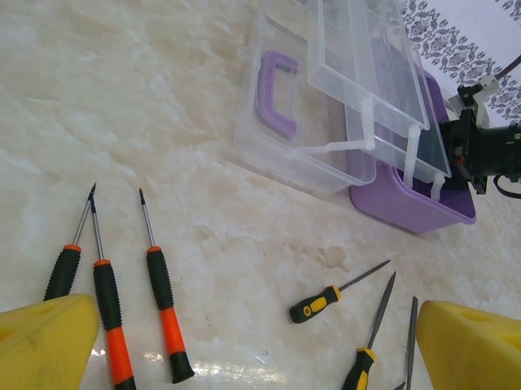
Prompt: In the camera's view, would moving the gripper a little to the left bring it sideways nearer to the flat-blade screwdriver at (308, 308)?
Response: no

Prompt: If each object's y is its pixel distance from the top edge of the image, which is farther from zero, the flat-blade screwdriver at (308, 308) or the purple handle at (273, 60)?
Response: the flat-blade screwdriver

